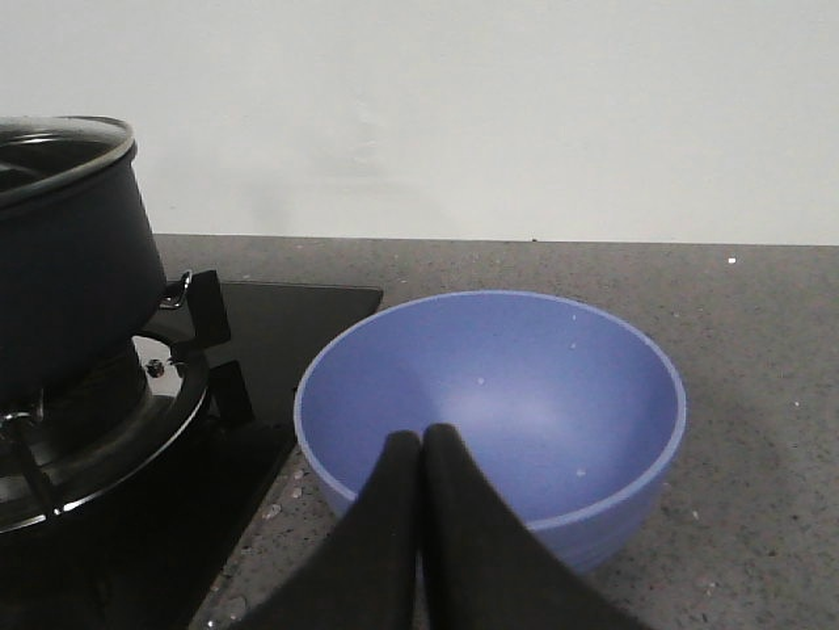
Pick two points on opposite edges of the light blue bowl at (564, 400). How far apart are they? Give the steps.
True span: about 14.2 cm
Edges: (307, 372), (671, 458)
Span in the image = sqrt((671 - 307)^2 + (458 - 372)^2) = 374 px
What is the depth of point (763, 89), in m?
0.469
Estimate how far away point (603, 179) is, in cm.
52.1
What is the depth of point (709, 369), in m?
0.365
